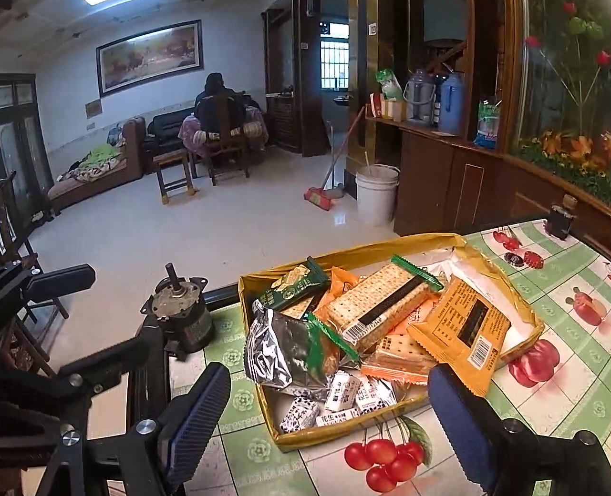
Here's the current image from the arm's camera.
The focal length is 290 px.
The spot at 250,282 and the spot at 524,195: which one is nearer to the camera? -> spot at 250,282
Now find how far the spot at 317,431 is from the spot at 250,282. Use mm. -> 180
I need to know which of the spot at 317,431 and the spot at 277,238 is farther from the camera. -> spot at 277,238
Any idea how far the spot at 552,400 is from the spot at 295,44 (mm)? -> 4026
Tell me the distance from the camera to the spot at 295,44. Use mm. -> 3083
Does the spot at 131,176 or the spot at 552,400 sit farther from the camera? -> spot at 131,176
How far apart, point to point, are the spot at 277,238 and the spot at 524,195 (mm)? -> 1520
